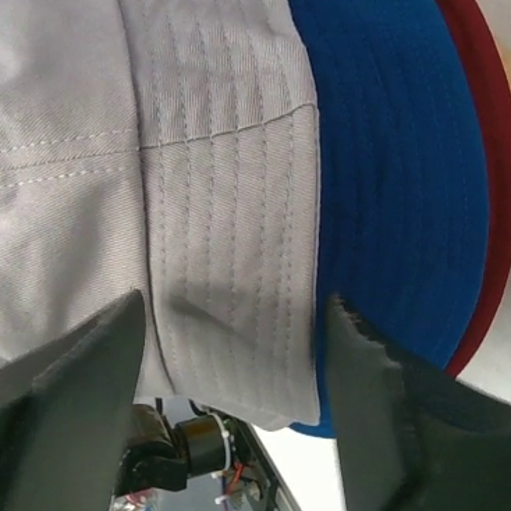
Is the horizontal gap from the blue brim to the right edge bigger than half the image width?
No.
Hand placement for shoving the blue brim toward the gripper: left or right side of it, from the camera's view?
Right.
